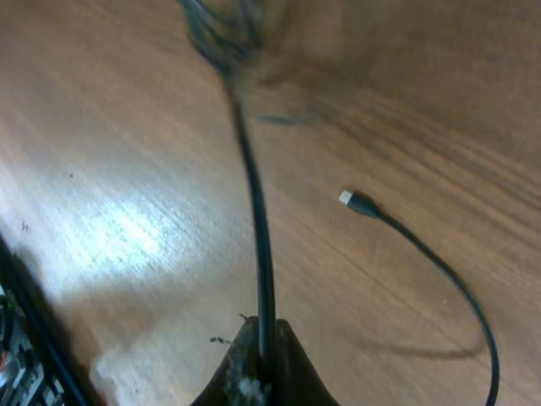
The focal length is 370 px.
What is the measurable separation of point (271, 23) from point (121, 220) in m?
0.236

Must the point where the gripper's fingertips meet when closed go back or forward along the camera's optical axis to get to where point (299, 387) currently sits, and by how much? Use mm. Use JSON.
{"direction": "back", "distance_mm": 35}

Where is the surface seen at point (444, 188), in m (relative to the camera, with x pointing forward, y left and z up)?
(0.226, -0.108, 0.009)

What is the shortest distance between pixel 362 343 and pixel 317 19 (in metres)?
0.248

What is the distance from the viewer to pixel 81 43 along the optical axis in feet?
1.525

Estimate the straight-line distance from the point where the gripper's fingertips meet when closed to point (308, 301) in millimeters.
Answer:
168

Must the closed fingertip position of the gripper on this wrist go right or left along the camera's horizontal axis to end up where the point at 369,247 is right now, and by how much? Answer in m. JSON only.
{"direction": "right", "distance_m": 0.066}

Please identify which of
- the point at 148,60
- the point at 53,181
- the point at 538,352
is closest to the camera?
the point at 538,352

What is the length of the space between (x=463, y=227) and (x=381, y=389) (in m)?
0.111

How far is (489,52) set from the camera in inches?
8.97

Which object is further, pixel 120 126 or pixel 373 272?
pixel 120 126

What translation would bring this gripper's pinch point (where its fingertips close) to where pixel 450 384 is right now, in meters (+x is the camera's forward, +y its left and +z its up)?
(0.112, -0.102, -0.068)

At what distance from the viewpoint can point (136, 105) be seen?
1.272 ft

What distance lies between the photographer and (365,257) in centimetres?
24.3

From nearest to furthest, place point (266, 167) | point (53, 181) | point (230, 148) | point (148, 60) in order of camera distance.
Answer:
1. point (266, 167)
2. point (230, 148)
3. point (148, 60)
4. point (53, 181)

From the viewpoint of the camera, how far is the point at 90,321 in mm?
362

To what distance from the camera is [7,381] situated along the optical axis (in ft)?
1.166

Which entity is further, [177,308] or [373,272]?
[177,308]

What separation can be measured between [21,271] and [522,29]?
536mm

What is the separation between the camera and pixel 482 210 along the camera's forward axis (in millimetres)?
214

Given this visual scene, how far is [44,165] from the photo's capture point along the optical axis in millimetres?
455

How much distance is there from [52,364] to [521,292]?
0.399 m

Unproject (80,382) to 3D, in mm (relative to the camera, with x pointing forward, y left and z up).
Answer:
(353, 185, -175)

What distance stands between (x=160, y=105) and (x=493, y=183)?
301 millimetres

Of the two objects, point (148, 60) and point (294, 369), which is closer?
point (294, 369)

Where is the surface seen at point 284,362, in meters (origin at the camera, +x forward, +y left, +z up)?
(0.069, -0.003, -0.030)

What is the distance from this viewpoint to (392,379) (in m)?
0.222
